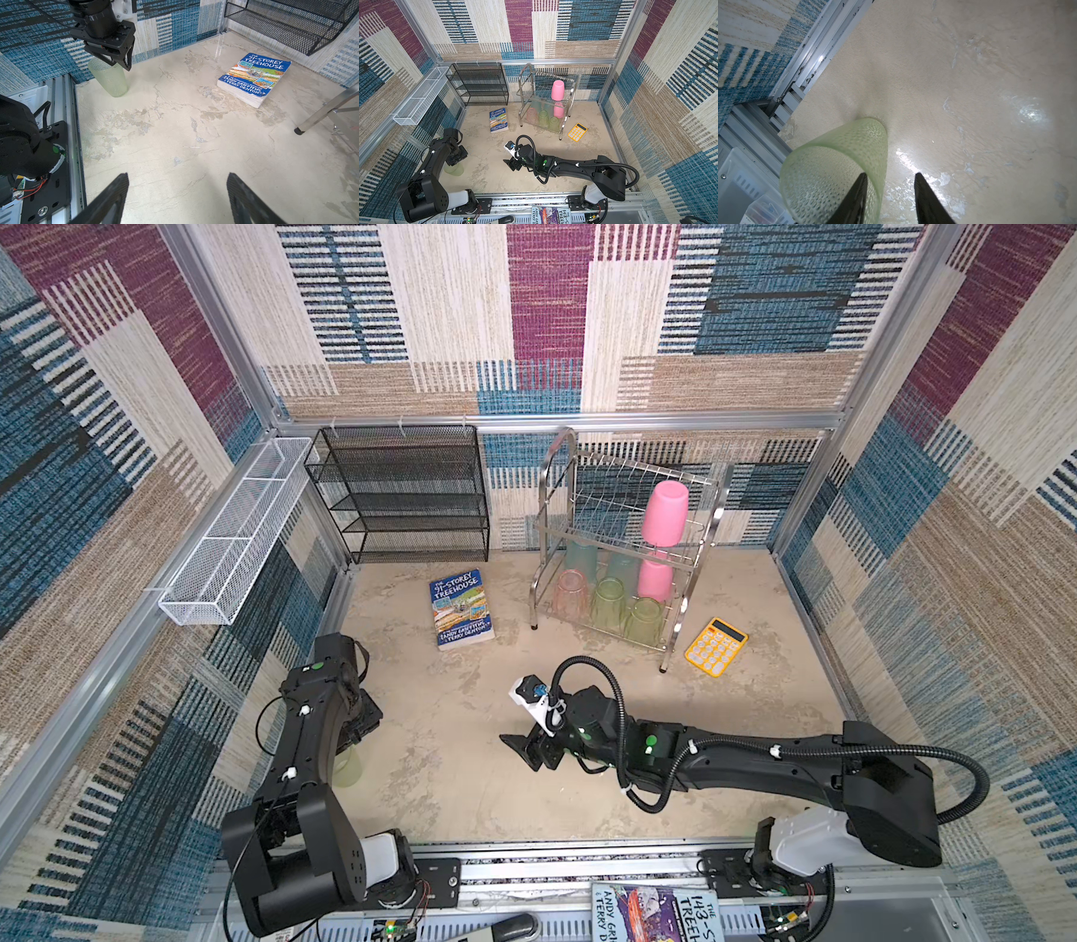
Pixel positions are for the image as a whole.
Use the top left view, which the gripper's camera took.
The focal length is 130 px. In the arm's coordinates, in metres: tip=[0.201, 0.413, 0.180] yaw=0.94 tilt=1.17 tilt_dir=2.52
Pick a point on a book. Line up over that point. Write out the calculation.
Book: at (254, 77)
Spot straight below the gripper: (179, 206)
Gap right in the image ≈ 0.225 m
Gap up in the image ≈ 0.281 m
Image right, in the arm's axes = (cos(yaw), sin(yaw)) = (cos(0.94), sin(0.94)) = (0.590, 0.808)
Image up, in the arm's axes = (-sin(yaw), cos(yaw)) = (-0.808, 0.590)
Move = gap right × image right + gap up × image up = 0.225 × (0.590, 0.808) + 0.281 × (-0.808, 0.590) = (-0.094, 0.348) m
New position = tip + move = (0.201, 0.413) + (-0.094, 0.348) = (0.107, 0.761) m
Length of the move = √((-0.094)² + 0.348²) = 0.360 m
Lined up to begin with (within 0.02 m)? 0.360 ≥ 0.02, so no
